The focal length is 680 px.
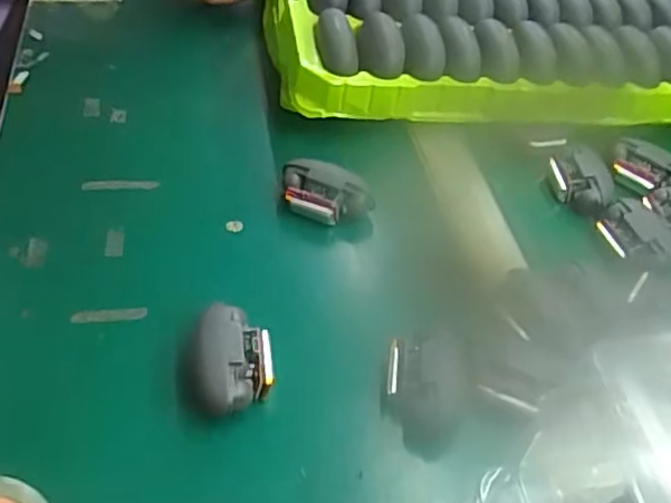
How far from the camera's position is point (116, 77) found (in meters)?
0.563

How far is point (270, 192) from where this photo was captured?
0.468 m

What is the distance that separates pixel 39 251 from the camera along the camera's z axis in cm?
42.0

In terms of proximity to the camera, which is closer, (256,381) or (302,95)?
(256,381)

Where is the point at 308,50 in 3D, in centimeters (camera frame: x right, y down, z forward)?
(-1.9, -14.3, 48.5)

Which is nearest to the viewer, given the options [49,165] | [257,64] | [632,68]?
[49,165]

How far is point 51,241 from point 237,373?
6.52 inches

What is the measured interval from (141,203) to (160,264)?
57 mm

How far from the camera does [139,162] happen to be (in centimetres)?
48.0

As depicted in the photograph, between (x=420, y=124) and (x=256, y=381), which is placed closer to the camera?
(x=256, y=381)

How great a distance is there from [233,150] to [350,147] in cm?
8.5

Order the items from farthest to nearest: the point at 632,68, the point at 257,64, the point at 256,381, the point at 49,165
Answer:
the point at 257,64
the point at 632,68
the point at 49,165
the point at 256,381

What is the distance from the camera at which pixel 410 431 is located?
13.79 inches

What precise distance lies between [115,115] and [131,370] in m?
0.234

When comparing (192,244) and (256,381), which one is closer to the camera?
(256,381)

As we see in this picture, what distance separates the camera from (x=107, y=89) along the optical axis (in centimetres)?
55.3

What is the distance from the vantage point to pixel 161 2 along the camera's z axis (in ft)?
2.139

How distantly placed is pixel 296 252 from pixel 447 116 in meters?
0.166

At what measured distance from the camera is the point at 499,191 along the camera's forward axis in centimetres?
51.3

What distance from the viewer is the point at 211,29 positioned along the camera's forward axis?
24.68 inches

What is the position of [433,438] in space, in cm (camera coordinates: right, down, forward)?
(5.1, 9.8, 34.8)

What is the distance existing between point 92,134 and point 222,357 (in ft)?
0.805

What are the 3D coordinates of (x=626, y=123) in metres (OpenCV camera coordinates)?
(0.229, -0.101, 0.522)
